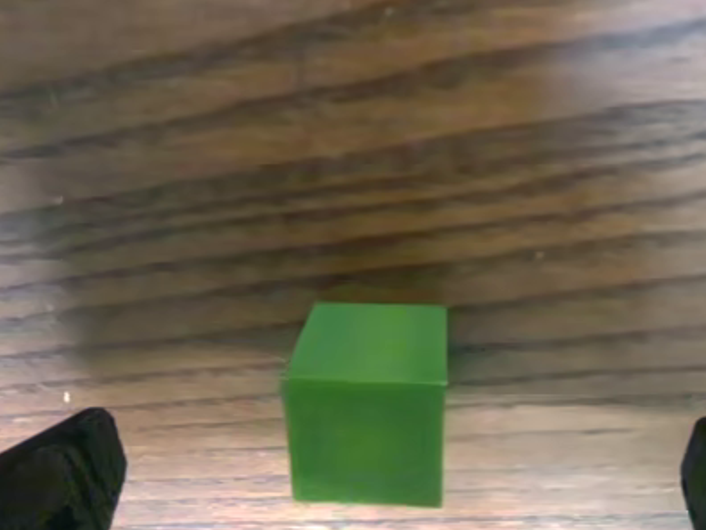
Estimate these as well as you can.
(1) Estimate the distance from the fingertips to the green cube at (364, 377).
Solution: I estimate 18 millimetres.
